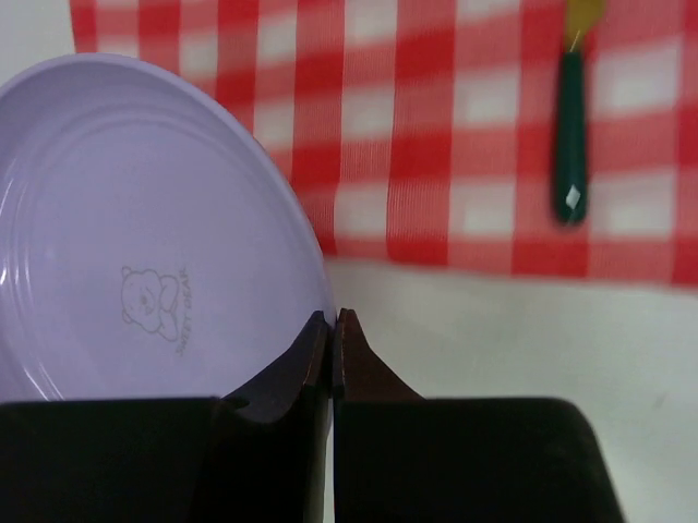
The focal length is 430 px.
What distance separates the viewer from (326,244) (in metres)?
0.249

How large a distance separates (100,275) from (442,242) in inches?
6.44

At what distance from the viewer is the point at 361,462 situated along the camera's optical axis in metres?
0.031

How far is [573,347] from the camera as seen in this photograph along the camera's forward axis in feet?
0.686

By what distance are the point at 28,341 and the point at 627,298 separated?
0.289 meters

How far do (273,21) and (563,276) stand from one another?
225mm

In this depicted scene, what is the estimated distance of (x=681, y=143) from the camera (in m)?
0.173

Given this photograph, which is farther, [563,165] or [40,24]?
[40,24]

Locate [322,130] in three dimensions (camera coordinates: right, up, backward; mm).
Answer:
(-17, 79, -252)

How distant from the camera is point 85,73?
0.164 metres

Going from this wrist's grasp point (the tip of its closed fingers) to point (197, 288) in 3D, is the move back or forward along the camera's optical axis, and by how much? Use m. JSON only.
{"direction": "forward", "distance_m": 0.030}

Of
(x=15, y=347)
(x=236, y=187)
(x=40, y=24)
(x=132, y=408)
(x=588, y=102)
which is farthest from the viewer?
(x=40, y=24)

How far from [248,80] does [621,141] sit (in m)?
0.213

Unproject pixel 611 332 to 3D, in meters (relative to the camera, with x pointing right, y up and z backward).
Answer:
(0.123, -0.032, -0.201)

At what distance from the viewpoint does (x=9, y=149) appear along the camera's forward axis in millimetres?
188

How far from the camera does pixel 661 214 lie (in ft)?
0.569

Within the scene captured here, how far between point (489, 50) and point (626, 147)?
0.260 ft

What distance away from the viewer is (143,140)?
0.566 ft

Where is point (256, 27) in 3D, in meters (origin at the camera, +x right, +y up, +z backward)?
(-0.060, 0.150, -0.271)

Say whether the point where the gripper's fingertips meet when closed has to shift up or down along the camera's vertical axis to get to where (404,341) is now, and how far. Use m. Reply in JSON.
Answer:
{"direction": "down", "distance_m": 0.025}

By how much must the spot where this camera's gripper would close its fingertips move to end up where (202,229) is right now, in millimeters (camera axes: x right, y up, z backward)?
(-55, 33, -24)

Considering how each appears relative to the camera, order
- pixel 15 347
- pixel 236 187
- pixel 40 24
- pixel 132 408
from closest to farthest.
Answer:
pixel 132 408
pixel 236 187
pixel 15 347
pixel 40 24

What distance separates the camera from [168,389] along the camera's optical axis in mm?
193

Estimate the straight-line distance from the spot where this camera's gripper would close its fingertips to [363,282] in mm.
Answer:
110

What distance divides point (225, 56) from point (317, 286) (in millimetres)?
205

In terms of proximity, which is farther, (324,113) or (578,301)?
(324,113)

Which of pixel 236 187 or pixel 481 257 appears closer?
pixel 236 187
